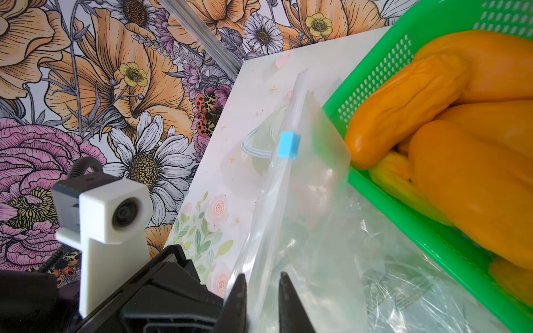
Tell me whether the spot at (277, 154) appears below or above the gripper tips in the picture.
The spot at (277, 154) appears above the gripper tips in the picture.
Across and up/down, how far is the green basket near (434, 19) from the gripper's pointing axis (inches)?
Go 9 inches to the right and 6 inches up.
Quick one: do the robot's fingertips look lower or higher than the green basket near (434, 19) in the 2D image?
In the 2D image, the robot's fingertips appear lower than the green basket near (434, 19).
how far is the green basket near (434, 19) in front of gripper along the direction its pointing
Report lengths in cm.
26 centimeters.
